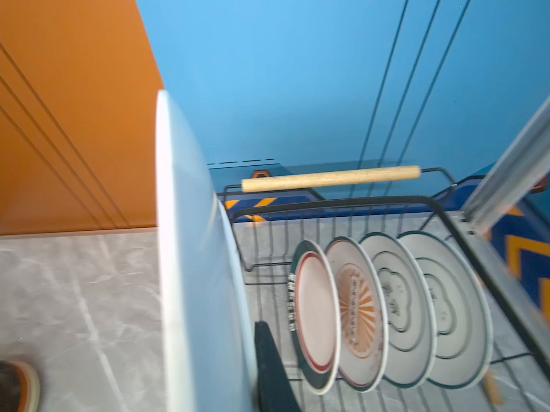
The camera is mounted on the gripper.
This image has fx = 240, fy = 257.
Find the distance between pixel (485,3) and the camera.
0.315 m.
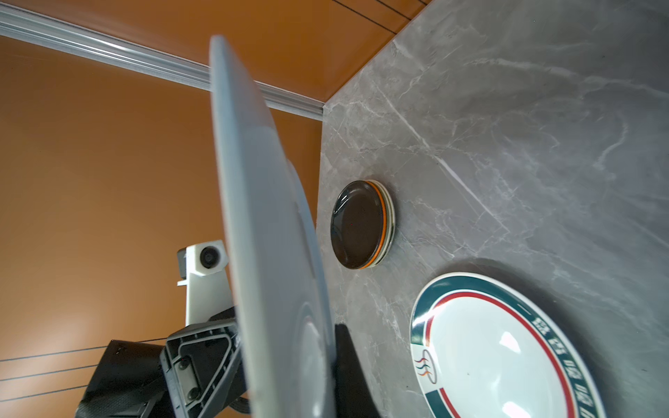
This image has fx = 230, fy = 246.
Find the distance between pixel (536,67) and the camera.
0.234 m.
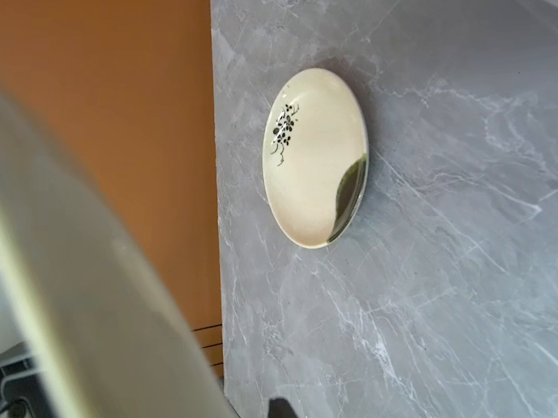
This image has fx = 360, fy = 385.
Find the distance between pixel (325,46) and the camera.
0.337 m.
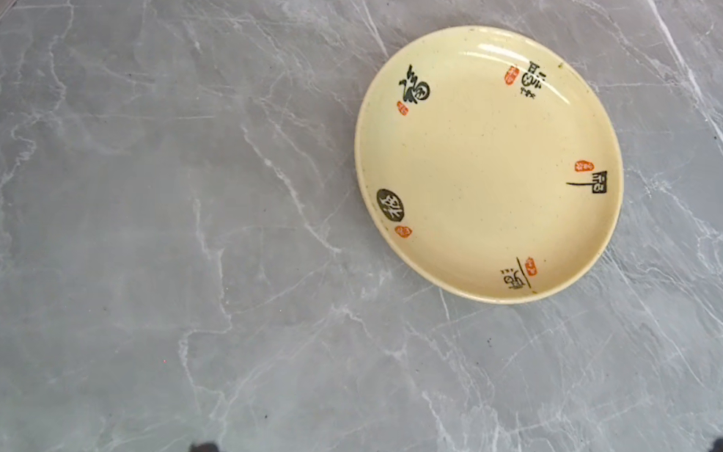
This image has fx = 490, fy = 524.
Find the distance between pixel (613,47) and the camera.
0.302 m.
